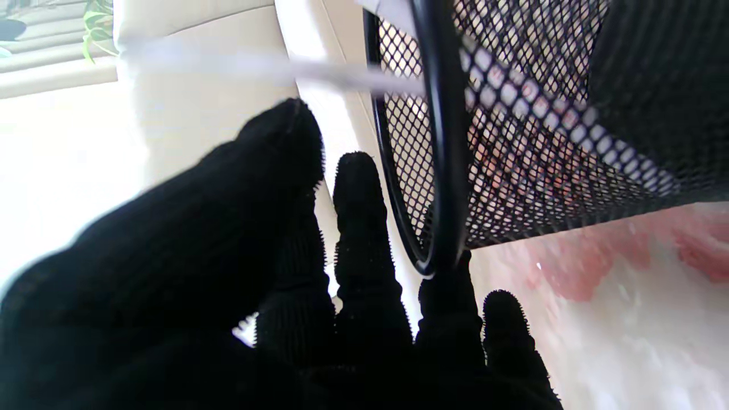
How far does the spot at [693, 347] lie from the point of view of this shot, in mm? Return JSON. -> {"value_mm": 120}
How far is the spot at [666, 266] from where the picture was taken, in mm? Return JSON. -> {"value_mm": 126}
If you measured straight from the spot at [666, 266] to the spot at [306, 306] with a ruler, what would you get, in mm? Return JSON. -> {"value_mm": 145}
What depth does the camera see the spot at [111, 148] at, in mm? Return JSON. -> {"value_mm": 386}
Is the spot at [306, 306] or the spot at [127, 32] the nearer one? Return JSON. -> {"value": "spot at [306, 306]"}
Can you see whether the spot at [625, 306] or the spot at [699, 90] is farther from the camera? Return JSON. -> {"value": "spot at [625, 306]"}
